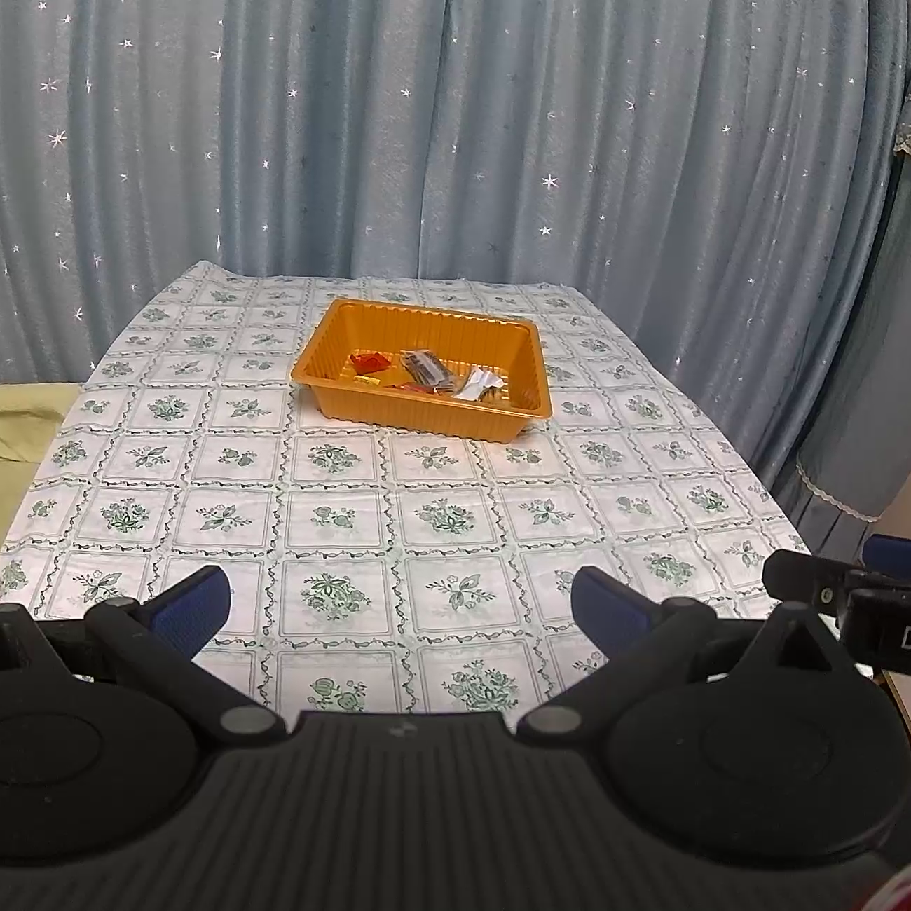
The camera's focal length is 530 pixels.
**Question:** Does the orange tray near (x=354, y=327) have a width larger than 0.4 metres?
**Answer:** nope

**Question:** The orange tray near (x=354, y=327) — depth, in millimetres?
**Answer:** 697

